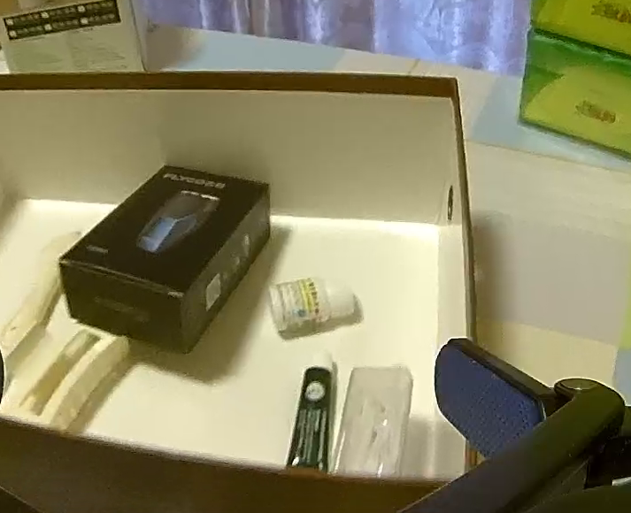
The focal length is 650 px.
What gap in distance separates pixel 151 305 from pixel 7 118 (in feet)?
0.663

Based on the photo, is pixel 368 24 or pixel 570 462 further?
pixel 368 24

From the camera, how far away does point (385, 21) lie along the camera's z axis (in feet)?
4.927

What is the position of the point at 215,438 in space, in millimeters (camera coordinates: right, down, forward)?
(-52, 100, 349)

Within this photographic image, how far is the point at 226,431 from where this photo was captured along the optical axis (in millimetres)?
352

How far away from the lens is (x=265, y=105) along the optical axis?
397 millimetres

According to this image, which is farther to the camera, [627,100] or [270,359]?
[627,100]

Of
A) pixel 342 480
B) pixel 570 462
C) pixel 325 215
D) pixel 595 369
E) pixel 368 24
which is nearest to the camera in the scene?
pixel 570 462

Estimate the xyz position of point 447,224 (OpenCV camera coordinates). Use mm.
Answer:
(81, -19, 401)

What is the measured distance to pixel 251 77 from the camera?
0.386m

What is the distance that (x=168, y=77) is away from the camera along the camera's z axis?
1.285 feet

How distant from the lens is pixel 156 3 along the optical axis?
1.609 metres

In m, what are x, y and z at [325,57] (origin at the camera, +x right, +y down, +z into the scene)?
(0.012, -0.190, 0.617)

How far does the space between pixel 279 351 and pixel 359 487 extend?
18.1 cm

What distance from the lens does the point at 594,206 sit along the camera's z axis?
18.26 inches

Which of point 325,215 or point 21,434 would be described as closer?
point 21,434

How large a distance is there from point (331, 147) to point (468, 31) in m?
1.144

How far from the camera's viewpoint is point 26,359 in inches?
15.02

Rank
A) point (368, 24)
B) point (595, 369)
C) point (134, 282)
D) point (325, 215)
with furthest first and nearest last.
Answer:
point (368, 24) → point (325, 215) → point (595, 369) → point (134, 282)

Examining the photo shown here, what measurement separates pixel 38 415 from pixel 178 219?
142mm

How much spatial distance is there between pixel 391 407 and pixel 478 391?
0.186 meters

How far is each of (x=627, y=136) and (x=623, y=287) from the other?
144mm

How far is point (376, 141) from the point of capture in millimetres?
407
